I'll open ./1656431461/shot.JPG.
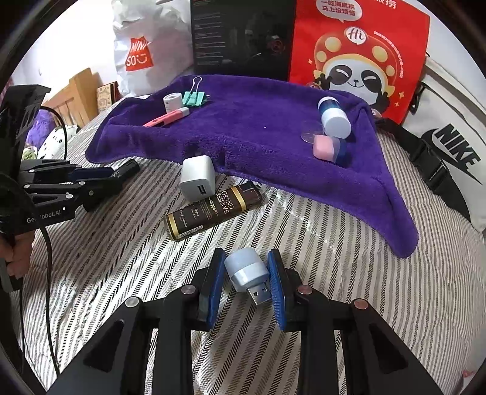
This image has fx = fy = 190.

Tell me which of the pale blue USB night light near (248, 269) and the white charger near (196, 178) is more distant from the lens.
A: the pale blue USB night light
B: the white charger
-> B
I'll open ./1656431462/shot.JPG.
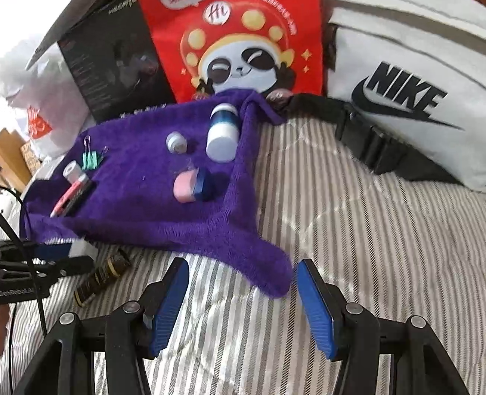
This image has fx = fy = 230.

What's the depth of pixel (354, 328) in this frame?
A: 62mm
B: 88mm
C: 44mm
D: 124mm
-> A
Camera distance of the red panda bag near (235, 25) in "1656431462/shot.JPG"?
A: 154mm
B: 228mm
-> B
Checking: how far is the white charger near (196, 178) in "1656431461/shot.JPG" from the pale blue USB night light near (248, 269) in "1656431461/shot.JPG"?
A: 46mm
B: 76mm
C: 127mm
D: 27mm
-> B
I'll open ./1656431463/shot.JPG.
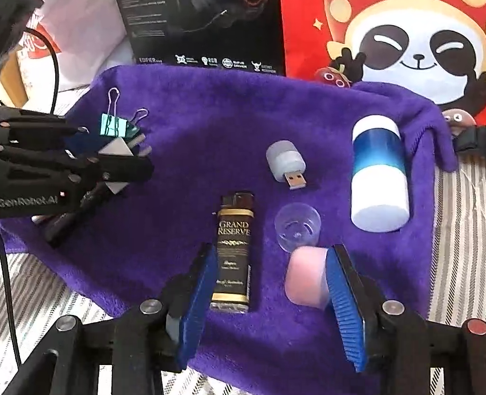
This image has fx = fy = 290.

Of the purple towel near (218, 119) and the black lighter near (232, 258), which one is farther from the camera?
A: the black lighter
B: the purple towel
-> B
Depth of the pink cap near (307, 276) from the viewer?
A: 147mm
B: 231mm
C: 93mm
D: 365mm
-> A
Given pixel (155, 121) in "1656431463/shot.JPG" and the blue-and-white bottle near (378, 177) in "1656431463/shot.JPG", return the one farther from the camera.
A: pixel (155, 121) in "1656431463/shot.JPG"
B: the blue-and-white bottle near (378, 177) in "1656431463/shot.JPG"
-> A
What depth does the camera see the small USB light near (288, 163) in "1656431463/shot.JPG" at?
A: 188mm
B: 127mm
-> A
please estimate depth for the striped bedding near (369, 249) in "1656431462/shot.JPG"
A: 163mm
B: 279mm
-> A
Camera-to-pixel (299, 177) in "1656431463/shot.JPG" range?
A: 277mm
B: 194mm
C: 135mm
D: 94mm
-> B
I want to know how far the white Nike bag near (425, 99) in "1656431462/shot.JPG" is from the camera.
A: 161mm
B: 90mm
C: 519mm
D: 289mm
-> A
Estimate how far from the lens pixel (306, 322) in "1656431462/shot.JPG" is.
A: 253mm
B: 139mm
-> B
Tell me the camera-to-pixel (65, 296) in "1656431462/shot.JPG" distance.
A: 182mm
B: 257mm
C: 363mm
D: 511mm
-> A
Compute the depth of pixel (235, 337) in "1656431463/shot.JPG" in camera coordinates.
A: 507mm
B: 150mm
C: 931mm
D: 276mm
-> B
